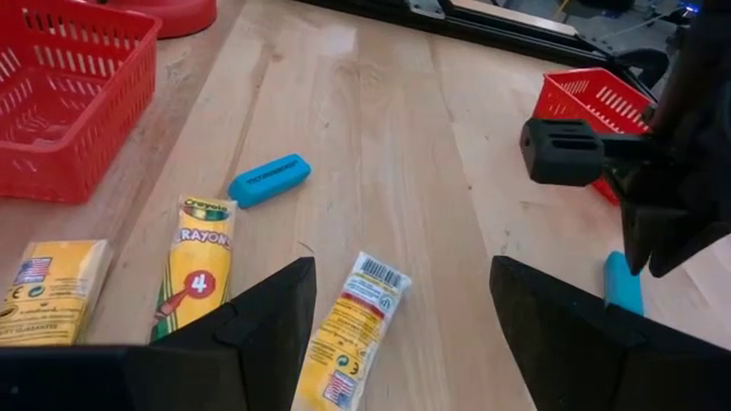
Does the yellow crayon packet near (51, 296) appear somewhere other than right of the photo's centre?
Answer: Yes
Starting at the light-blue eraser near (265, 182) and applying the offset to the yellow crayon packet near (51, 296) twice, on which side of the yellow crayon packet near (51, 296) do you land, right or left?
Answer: Left
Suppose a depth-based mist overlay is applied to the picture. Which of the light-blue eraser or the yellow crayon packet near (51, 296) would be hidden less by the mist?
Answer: The yellow crayon packet
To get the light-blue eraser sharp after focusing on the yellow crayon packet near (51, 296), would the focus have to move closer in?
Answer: No
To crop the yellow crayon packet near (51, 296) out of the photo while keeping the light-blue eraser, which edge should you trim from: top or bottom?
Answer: Bottom
